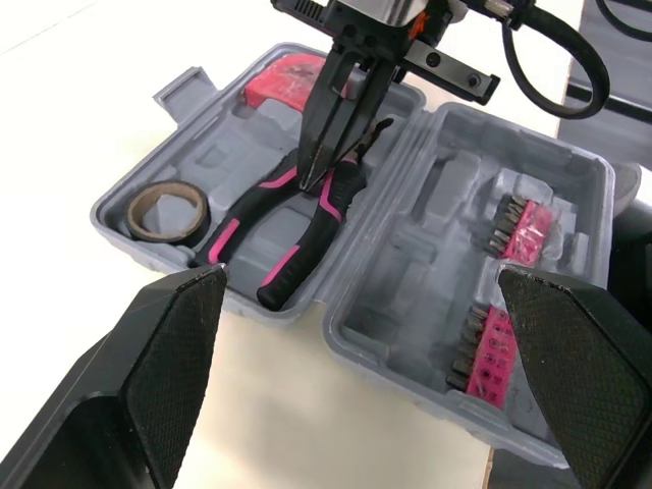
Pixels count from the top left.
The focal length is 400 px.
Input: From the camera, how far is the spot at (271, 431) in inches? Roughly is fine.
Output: 7
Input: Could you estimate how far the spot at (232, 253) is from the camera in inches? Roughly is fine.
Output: 8
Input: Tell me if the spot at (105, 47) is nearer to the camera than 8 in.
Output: No.
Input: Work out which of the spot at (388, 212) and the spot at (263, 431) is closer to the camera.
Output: spot at (263, 431)
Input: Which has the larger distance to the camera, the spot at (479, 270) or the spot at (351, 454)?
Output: spot at (479, 270)
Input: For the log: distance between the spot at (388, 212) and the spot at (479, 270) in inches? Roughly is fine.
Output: 2
